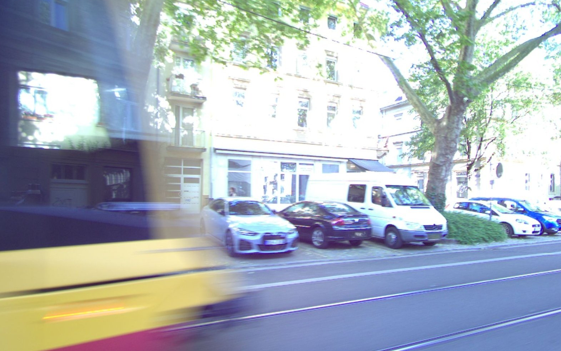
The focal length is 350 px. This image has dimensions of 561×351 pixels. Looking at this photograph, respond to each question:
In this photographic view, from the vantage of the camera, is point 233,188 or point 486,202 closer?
point 233,188

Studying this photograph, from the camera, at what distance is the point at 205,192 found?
216 cm

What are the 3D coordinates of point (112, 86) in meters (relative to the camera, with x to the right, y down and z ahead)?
(-0.90, -0.45, 1.89)

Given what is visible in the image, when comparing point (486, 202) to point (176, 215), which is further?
point (486, 202)

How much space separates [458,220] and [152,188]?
44.9 feet

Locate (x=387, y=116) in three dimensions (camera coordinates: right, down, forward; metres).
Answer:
(13.60, -7.11, 45.41)

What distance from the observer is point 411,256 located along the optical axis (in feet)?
30.9

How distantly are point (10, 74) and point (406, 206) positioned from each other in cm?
1117

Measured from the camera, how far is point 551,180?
3980 cm

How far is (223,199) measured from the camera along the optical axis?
2.31 metres

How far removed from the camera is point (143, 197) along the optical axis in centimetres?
197

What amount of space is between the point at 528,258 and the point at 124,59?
33.1 ft

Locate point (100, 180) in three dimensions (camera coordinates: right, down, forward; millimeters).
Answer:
(-979, 29, 1901)

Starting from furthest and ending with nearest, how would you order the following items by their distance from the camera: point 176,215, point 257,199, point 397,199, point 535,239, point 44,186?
point 535,239
point 397,199
point 257,199
point 176,215
point 44,186

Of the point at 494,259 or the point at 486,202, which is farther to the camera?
the point at 486,202

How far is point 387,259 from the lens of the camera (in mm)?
8996

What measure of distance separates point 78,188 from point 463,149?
35.3m

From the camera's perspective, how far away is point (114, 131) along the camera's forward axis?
192 cm

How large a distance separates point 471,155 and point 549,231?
1995cm

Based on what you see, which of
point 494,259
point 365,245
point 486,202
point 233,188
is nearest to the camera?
point 233,188

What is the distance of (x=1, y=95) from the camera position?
5.35 ft

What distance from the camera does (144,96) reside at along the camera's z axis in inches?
80.5

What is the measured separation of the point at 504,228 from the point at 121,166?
55.3 feet
